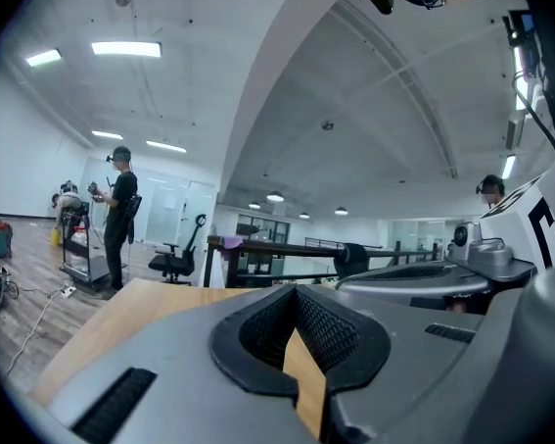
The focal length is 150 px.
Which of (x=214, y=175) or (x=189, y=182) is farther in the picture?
(x=214, y=175)

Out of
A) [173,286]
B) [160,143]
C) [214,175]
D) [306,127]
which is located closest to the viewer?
[173,286]

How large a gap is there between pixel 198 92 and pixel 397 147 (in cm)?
457.6

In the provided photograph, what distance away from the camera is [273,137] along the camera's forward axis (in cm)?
322.2

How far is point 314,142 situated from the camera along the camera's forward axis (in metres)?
3.140

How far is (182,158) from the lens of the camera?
177.77 inches

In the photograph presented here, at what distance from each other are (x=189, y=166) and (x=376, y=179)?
6.405m

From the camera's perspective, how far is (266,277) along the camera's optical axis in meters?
1.024

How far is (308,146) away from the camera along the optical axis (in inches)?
130.18

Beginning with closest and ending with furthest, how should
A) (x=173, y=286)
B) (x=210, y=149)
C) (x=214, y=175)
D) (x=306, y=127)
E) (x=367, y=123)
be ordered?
1. (x=173, y=286)
2. (x=367, y=123)
3. (x=306, y=127)
4. (x=210, y=149)
5. (x=214, y=175)

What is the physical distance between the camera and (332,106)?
6.815 ft

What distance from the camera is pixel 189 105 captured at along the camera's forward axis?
2.598 meters

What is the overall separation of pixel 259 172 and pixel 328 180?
239.5cm

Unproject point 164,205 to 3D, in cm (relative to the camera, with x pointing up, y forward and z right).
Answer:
(49.9, 429.7, -372.8)

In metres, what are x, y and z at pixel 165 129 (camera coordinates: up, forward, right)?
(2.665, 3.423, -3.401)

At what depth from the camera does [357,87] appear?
1572mm

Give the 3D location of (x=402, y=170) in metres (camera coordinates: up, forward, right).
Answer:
(1.457, 3.210, 3.558)

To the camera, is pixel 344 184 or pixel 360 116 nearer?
pixel 360 116

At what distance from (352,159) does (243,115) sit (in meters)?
3.221

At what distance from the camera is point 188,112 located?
110.38 inches

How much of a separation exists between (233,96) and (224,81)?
1.237ft

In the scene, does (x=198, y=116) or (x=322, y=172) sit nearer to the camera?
(x=198, y=116)

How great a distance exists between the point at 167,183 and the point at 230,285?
5065mm
